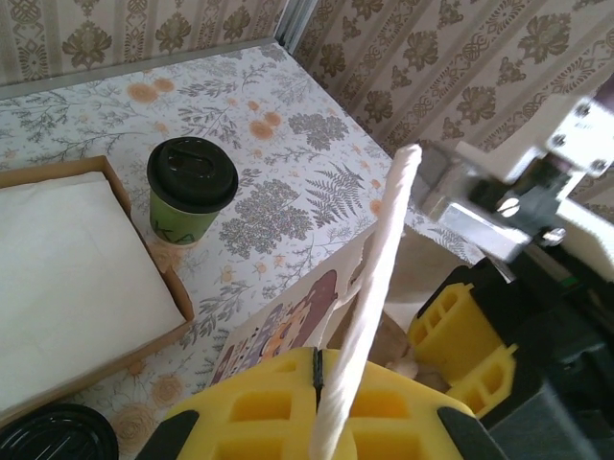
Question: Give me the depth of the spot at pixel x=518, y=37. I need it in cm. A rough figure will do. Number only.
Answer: 58

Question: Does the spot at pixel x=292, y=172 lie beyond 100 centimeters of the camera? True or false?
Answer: False.

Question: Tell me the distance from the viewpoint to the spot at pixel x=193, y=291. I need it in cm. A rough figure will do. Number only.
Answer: 42

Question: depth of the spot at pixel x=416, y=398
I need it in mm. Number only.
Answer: 67

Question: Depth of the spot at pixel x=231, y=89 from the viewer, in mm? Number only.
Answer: 630

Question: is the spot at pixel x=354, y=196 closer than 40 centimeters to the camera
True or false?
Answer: False.

